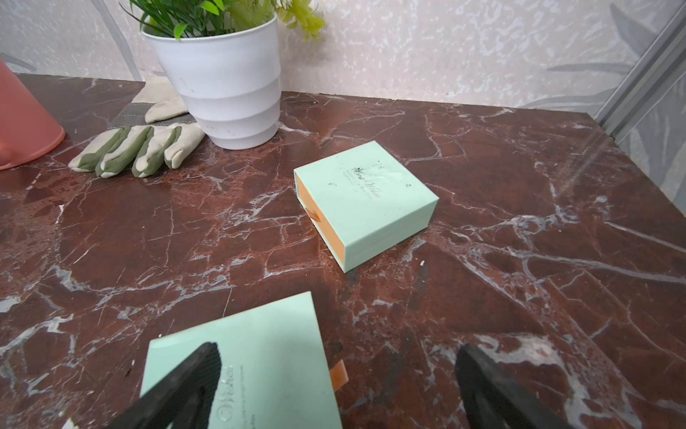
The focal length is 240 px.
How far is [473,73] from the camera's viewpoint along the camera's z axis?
364 millimetres

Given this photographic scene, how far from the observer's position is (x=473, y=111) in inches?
13.98

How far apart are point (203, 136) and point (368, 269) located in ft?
0.872

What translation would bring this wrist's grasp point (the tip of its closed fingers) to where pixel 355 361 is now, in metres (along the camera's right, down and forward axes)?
(0.012, 0.038, 0.062)

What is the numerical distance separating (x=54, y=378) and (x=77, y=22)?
0.568 metres

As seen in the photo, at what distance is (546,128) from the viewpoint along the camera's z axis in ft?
1.074

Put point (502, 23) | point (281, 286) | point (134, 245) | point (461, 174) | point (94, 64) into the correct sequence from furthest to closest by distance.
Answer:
point (94, 64) → point (502, 23) → point (461, 174) → point (134, 245) → point (281, 286)

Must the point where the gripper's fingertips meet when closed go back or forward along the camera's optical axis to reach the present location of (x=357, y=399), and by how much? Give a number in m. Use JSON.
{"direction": "forward", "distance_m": 0.049}

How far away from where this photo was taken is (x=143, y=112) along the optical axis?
351 mm

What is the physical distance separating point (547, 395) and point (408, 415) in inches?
3.36

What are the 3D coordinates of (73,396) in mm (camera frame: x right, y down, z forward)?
(-160, 103, 147)

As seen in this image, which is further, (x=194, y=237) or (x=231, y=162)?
(x=231, y=162)

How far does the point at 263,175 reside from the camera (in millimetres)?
272

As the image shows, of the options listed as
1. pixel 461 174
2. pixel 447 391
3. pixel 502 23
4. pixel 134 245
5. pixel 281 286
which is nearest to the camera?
pixel 447 391

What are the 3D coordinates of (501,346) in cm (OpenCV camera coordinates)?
(11.1, 8.2, 16.1)

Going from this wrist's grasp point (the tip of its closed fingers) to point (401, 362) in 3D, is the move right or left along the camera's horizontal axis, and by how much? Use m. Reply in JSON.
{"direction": "right", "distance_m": 0.042}

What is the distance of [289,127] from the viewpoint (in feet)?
1.099

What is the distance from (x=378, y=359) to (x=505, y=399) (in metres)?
0.100

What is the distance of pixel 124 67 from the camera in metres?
0.466

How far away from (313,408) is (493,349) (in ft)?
0.409

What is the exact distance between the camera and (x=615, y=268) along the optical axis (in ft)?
0.644

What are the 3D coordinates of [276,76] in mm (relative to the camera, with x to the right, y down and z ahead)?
(-67, -145, 271)

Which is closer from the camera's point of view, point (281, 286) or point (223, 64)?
point (281, 286)

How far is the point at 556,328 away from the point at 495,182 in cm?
14.2

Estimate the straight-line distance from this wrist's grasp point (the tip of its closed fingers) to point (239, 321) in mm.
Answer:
71

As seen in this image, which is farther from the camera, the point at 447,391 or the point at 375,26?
the point at 375,26

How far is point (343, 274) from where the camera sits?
0.642 feet
